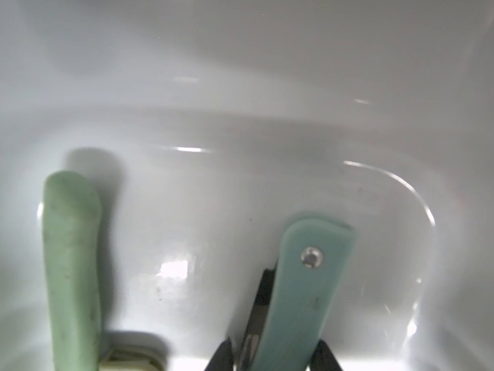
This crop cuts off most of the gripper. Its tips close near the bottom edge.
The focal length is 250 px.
Could you work out the full three-part move from my fingertips to the blue-green fruit knife at (296,302) in centimetres? Reply in plain English.
Answer:
0.6 cm to the right, 3.0 cm up and 0.5 cm back in the hand's frame.
the 3d offset from hand to the green knife at (72,283) in hand frame
Use centimetres. Reply in plain English.
Answer:
5.9 cm to the left, 3.9 cm up and 0.8 cm back in the gripper frame.
